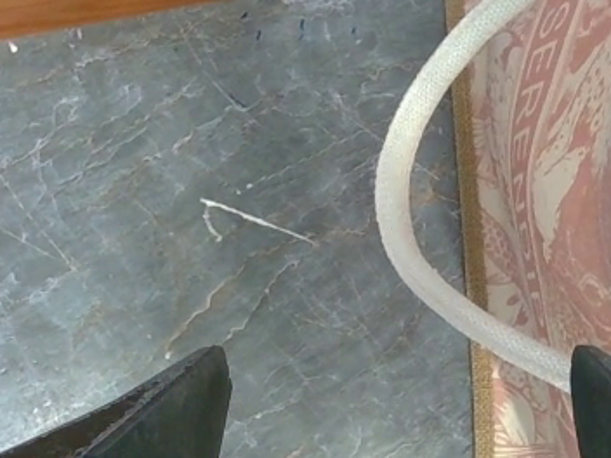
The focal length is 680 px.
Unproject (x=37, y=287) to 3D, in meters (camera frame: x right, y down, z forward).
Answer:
(-0.134, 0.030, 0.364)

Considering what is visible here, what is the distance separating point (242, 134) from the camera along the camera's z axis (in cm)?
39.9

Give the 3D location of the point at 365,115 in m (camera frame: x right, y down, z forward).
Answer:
(0.037, -0.069, 0.416)

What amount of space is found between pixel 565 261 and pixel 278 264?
0.645 feet

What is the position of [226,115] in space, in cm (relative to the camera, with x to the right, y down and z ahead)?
(-4.3, -6.4, 39.9)

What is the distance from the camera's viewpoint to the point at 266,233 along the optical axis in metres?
0.393

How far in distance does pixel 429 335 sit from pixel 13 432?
8.94 inches

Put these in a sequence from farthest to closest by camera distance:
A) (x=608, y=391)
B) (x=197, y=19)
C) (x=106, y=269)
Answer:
(x=197, y=19), (x=106, y=269), (x=608, y=391)

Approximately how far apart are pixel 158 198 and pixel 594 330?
0.816 feet

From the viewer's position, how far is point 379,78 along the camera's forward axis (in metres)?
0.422

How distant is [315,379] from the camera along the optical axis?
38.5 cm

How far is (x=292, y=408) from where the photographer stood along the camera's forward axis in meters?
0.380

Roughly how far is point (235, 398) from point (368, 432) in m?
0.079

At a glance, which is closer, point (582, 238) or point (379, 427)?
point (582, 238)

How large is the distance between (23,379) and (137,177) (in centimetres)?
11.7

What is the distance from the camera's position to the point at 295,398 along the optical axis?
0.381 metres

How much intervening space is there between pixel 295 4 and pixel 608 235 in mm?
280

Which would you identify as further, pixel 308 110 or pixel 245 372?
pixel 308 110

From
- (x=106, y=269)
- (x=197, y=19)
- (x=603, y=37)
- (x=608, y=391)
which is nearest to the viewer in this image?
(x=608, y=391)

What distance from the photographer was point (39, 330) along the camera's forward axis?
1.185 ft

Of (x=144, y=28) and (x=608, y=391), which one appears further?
(x=144, y=28)

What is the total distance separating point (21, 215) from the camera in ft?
1.211

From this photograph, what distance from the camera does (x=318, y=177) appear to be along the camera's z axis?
404 millimetres
